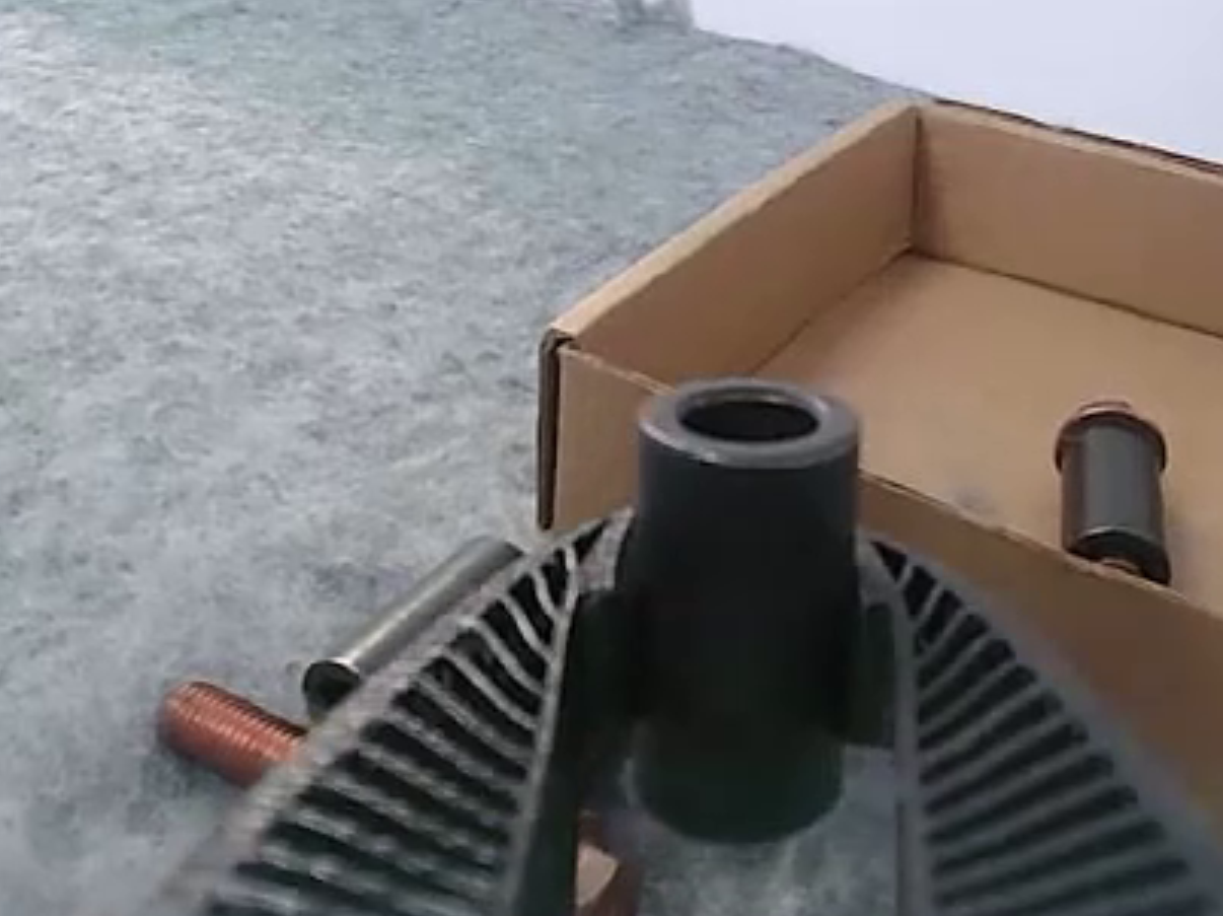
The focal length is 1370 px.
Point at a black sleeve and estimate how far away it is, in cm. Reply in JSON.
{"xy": [743, 643], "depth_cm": 11.3}
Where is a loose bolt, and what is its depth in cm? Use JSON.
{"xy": [223, 728], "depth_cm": 19.6}
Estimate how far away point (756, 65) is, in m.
0.502
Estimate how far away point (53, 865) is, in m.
0.184
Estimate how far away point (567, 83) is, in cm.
46.5
